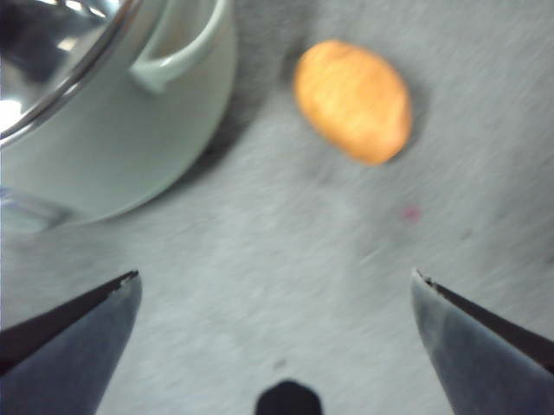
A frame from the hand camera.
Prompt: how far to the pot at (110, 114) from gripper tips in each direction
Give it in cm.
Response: 8.9 left / 4.4 up / 9.0 forward

